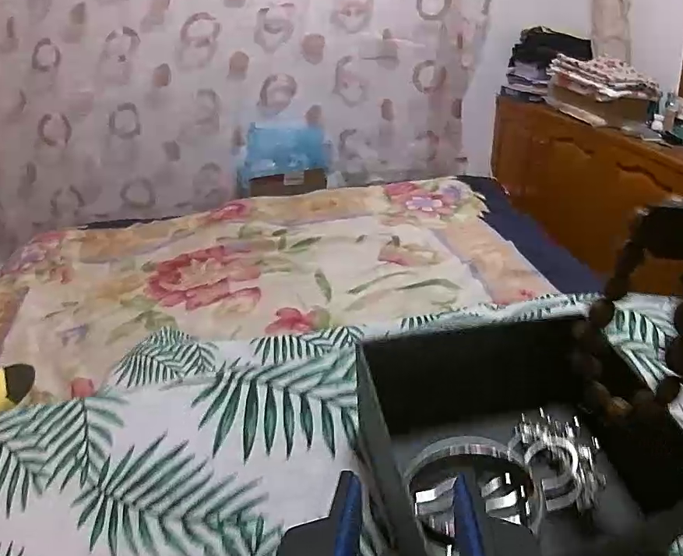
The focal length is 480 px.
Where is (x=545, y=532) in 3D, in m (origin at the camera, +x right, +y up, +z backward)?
(0.091, -0.113, -0.179)

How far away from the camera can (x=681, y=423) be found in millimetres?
233

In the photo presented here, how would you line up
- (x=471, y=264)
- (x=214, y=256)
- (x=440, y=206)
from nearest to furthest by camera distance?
(x=471, y=264)
(x=214, y=256)
(x=440, y=206)

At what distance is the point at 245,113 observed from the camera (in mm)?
1896

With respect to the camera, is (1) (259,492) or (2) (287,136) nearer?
(1) (259,492)

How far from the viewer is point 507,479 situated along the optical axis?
7.62 inches

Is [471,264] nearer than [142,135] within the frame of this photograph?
Yes

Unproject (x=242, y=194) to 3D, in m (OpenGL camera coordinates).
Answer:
(-0.411, 0.352, -1.946)

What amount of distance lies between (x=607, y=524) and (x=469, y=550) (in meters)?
0.15

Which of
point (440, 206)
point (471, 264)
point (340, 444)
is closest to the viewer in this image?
point (340, 444)

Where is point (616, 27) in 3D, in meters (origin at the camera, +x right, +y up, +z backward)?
(1.095, 1.140, -1.606)

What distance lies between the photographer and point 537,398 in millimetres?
249

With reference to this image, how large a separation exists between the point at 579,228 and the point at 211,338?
4.660 feet

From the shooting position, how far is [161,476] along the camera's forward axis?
0.23m

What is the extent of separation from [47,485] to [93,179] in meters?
1.91

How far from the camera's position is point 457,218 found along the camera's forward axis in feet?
4.17

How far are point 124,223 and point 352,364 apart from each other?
1.25 metres

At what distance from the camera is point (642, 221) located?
0.471 ft

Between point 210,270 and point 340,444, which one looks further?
point 210,270

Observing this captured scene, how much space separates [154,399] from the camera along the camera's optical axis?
10.90 inches

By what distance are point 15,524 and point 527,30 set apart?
2.31 metres

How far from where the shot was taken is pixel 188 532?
0.640ft

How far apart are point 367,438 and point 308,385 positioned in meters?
0.07
